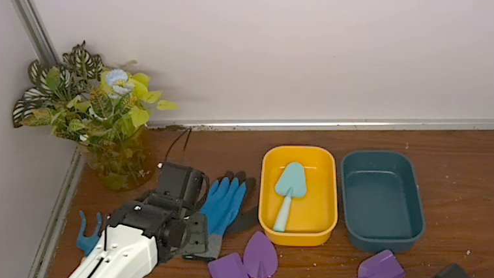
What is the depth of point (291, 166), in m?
1.12
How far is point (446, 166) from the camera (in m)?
1.15
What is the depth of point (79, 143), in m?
0.99
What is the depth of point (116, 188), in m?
1.11
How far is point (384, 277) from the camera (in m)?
0.95
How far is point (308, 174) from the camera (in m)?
1.12
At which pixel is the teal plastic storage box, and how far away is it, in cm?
(380, 190), 108.9 cm
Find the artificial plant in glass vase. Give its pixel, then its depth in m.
(102, 106), 0.996 m
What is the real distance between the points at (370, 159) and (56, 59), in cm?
75.6
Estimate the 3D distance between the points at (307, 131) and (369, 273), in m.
0.43
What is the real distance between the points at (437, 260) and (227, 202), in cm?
46.9
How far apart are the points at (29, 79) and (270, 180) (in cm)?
55.6
